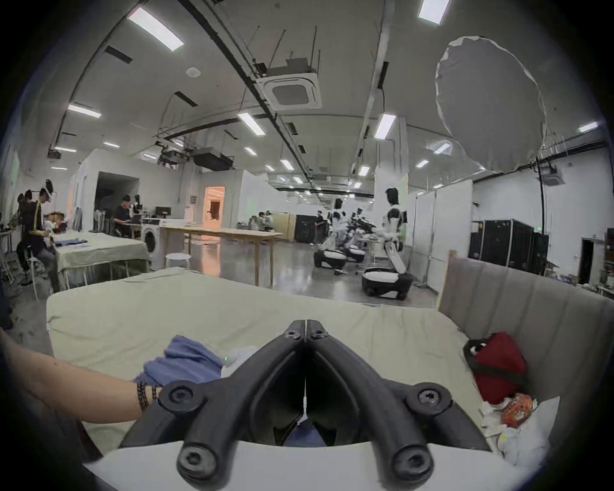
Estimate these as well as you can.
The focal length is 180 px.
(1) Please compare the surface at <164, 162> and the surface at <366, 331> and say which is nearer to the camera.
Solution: the surface at <366, 331>
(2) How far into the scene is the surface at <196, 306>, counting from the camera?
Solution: 0.72m
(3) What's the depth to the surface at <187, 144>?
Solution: 5.54m
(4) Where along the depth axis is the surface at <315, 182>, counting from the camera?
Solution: 8.49m
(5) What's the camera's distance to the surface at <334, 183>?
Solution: 8.34m
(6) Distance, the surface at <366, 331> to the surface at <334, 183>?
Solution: 8.42m
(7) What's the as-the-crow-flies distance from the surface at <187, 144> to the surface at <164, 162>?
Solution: 1.27m
